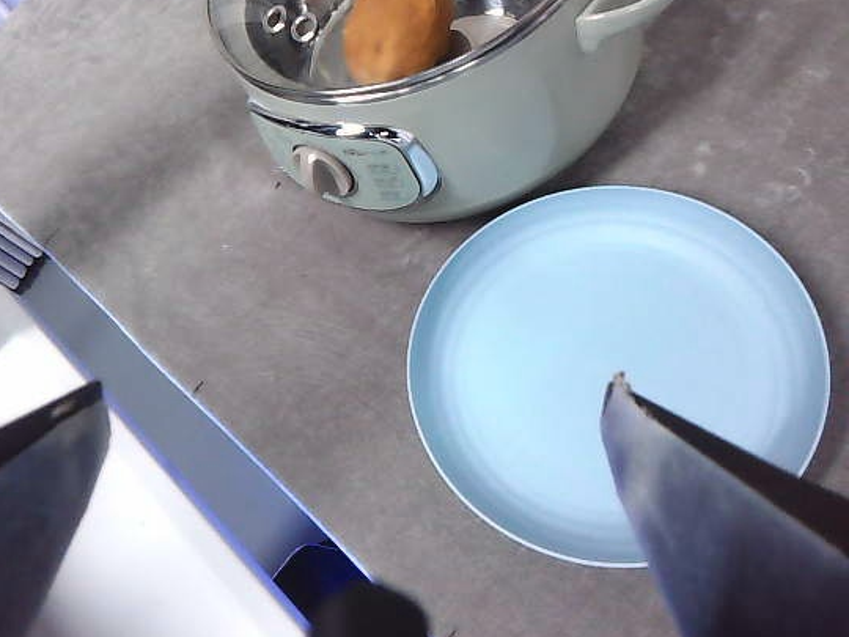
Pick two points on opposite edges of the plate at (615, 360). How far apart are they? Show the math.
Physical size ≈ 20.1 cm
Edge pixels: (437, 469), (787, 264)
Size in pixels = √((787 - 437)² + (469 - 264)²) = 406 px
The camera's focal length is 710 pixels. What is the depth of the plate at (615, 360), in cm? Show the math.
Distance from the camera = focal length × physical size / size in pixels = 710 × 20.1 / 406 = 35.2 cm
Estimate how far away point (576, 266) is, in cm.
40.6
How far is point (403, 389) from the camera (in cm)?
41.6
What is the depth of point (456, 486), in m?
0.359
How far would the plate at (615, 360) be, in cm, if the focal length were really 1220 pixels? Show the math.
Distance from the camera = focal length × physical size / size in pixels = 1220 × 20.1 / 406 = 60.4 cm
